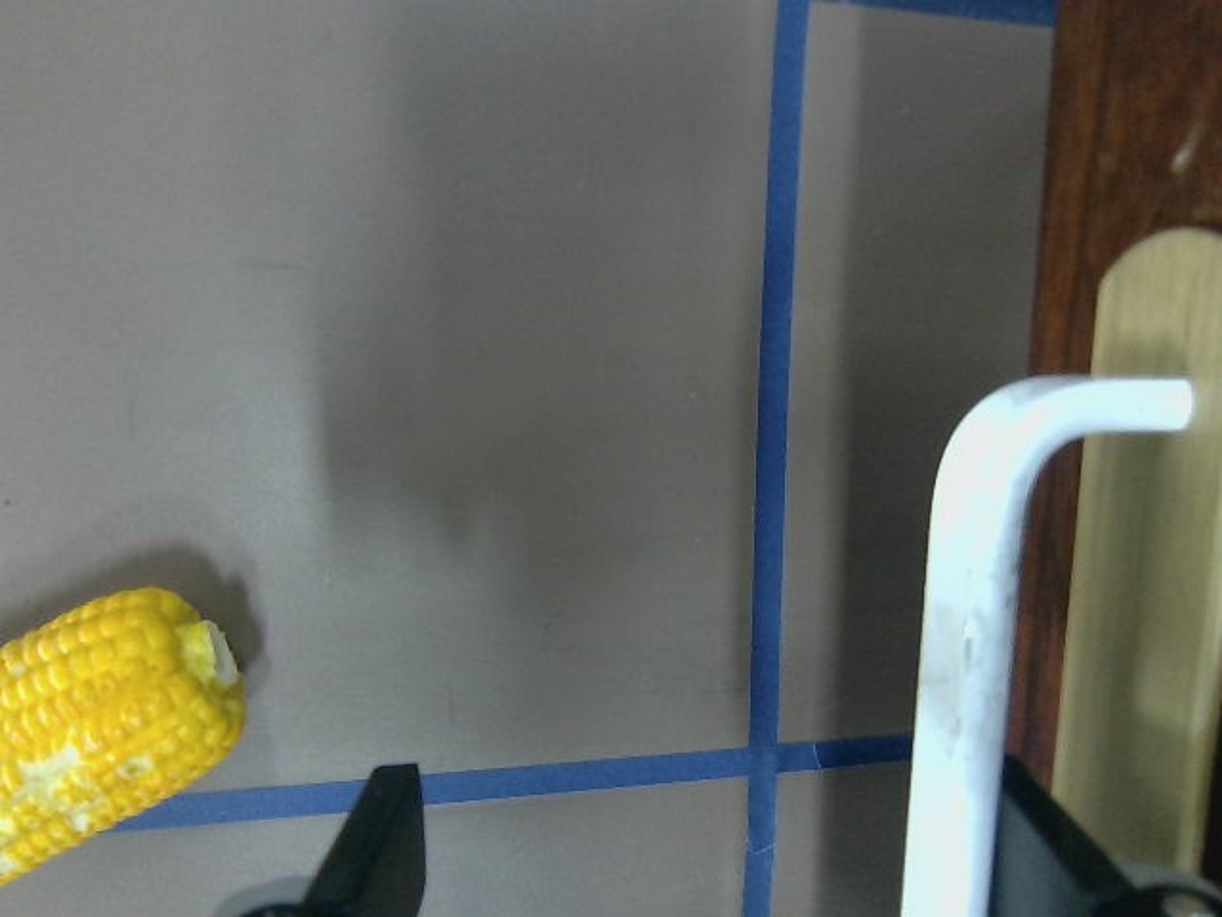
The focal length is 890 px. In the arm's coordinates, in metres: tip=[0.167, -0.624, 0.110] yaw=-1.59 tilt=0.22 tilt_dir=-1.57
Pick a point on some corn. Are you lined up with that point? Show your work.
Corn: pixel (121, 696)
Where the gripper would land: (577, 613)
Gap right in the picture: about -0.115 m
Gap up in the picture: about 0.002 m
Picture right, in the arm's axes = (cos(yaw), sin(yaw)) = (cos(-1.59), sin(-1.59)) = (-0.019, -1.000)
Picture up, in the arm's axes = (-sin(yaw), cos(yaw)) = (1.000, -0.019)
Move = gap right * picture right + gap up * picture up = -0.115 * (-0.019, -1.000) + 0.002 * (1.000, -0.019) = (0.004, 0.115) m
Goal = tip + move = (0.167, -0.624) + (0.004, 0.115) = (0.171, -0.509) m
Length of the move = sqrt(0.004^2 + 0.115^2) = 0.115 m
Lined up (within 0.02 m)? 0.115 >= 0.02, so no
